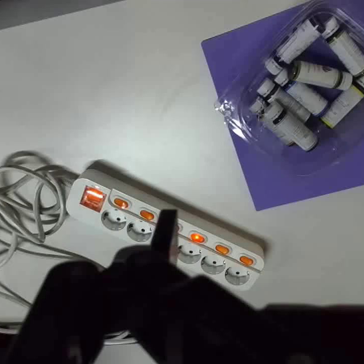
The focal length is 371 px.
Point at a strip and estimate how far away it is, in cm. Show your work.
Pixel: (207, 231)
Edge pixels: (74, 182), (262, 272)
Span in pixels = √((262 − 74)² + (272 − 182)²) = 208 px
True span ≈ 31.5 cm
Depth = focal length × true span / span in pixels = 371 × 31.5 / 208 = 56.2 cm
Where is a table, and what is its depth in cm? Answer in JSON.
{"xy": [167, 146], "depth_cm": 54.6}
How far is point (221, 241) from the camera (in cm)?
56.6
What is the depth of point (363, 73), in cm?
44.9
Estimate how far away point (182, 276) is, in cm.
10.7
